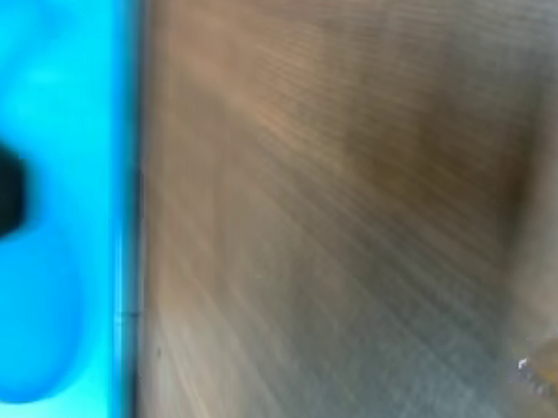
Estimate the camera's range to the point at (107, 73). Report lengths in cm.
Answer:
roughly 12.7 cm
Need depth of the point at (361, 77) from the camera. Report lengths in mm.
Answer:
roughly 196 mm
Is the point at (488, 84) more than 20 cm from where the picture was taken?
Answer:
no
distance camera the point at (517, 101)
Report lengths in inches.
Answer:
roughly 5.2 in
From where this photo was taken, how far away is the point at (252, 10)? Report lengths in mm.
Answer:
roughly 297 mm
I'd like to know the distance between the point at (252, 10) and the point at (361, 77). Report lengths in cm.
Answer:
roughly 11.9 cm
